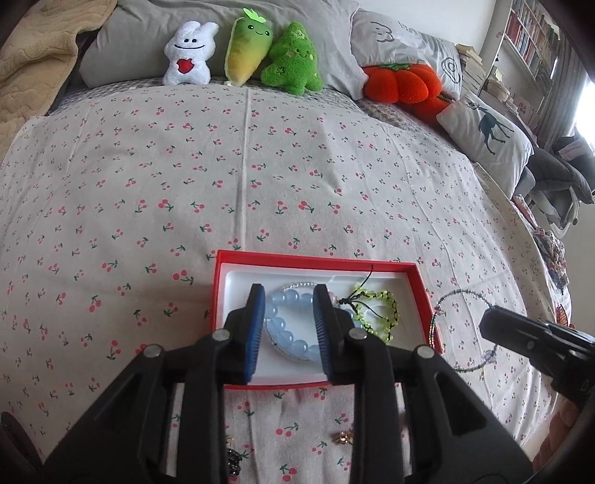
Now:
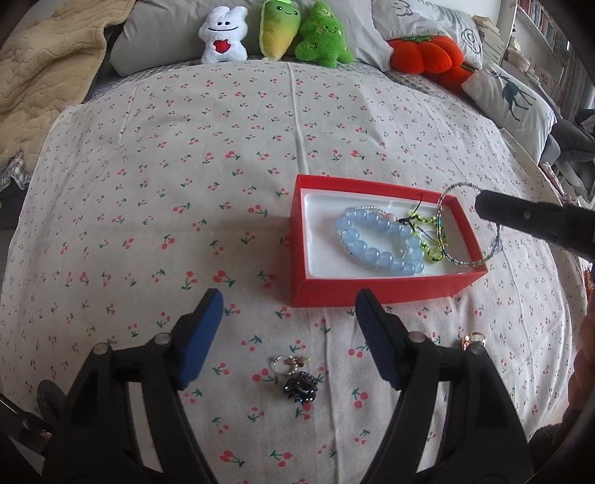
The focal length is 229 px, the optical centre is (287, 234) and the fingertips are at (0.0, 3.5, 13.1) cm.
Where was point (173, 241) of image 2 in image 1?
[100, 303]
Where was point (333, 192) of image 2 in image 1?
[261, 268]
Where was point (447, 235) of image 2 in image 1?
[400, 306]
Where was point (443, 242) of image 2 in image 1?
[392, 319]
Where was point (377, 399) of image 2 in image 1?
[307, 474]
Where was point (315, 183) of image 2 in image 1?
[239, 258]
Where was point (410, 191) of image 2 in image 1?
[357, 263]
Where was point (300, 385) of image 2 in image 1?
[222, 462]
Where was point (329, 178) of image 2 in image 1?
[256, 253]
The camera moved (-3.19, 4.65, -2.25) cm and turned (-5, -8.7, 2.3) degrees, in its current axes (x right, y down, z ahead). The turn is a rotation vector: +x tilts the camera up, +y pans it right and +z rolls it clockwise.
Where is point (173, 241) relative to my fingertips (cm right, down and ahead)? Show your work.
Same point in image 1: (100, 303)
Lens distortion: too large to triangulate
Estimated depth: about 19.3 cm
Right of the camera: about -10.5 cm
Down from the camera: about 0.6 cm
Offset = (right, down, depth) - fingertips = (-10.5, 0.6, 19.3) - (0.0, 3.5, 13.1) = (-10.5, -2.9, 6.2) cm
Between the fingers? no
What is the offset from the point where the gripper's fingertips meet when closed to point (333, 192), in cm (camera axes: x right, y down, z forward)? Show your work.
Same point in image 1: (261, 268)
Lens distortion: small
Corrected for the turn = (261, 268) rotated by (5, 8.7, -2.3) degrees = (297, 248)
Disparity in y = 248 - 192 = 56 px
Pixels from centre = 248 - 234 = 14 px
Depth = (focal length * move down - pixels from centre * move ahead) / disparity = (229 * 4.65 - 14 * (-2.25)) / 56 = (1064.85 - (-31.5)) / 56 = 1096.35 / 56 = 19.6 cm
Right of the camera = (x - centre x) * depth / focal length = (333 - 287) * 19.6 / 229 = 3.9 cm
Down from the camera = (y - centre y) * depth / focal length = (192 - 234) * 19.6 / 229 = -3.6 cm
Offset = (right, down, depth) - fingertips = (3.9, -3.6, 19.6) - (0.0, 3.5, 13.1) = (3.9, -7.1, 6.5) cm
Between the fingers? no
